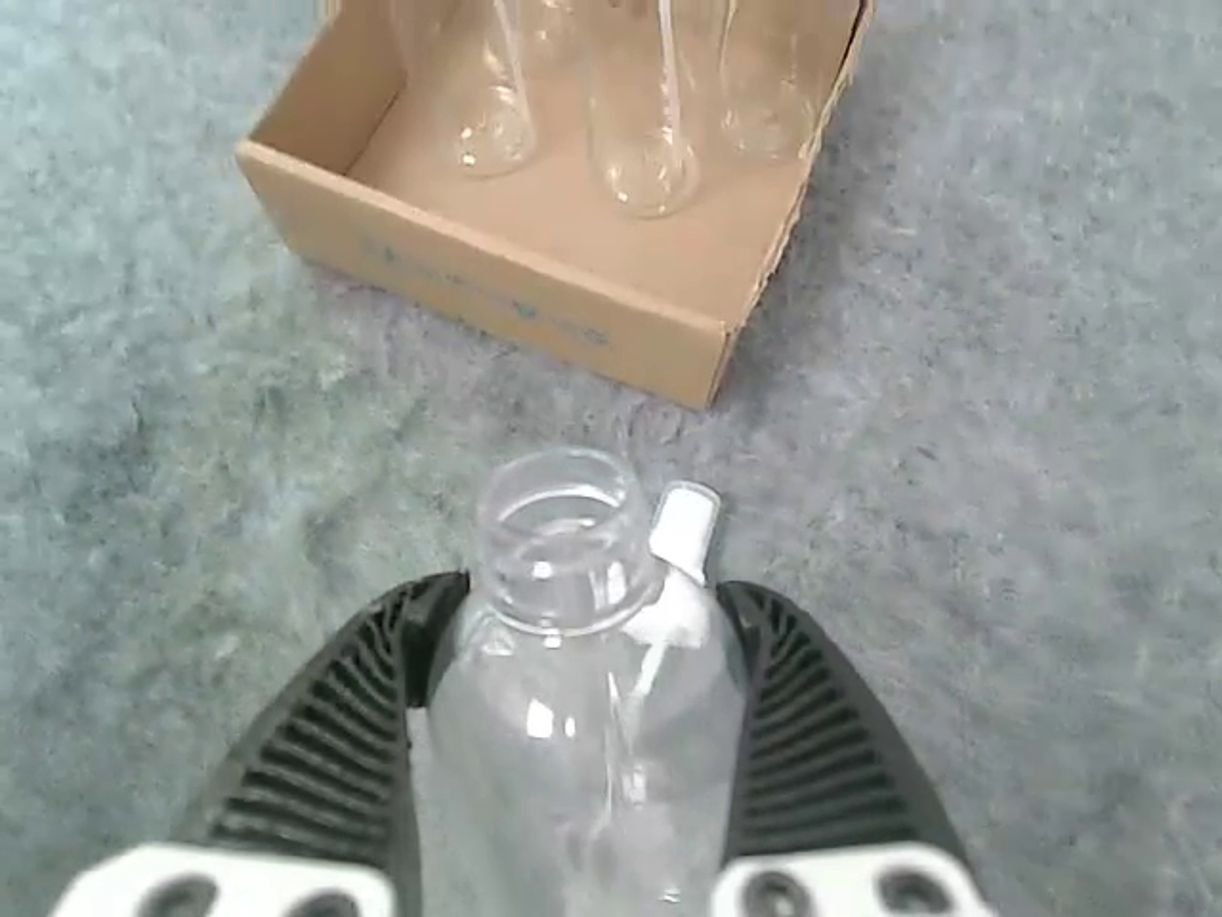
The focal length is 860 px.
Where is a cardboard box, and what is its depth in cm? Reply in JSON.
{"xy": [514, 314], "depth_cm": 27.1}
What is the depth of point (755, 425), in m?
0.281
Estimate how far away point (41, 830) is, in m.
0.231
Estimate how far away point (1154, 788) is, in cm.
23.7
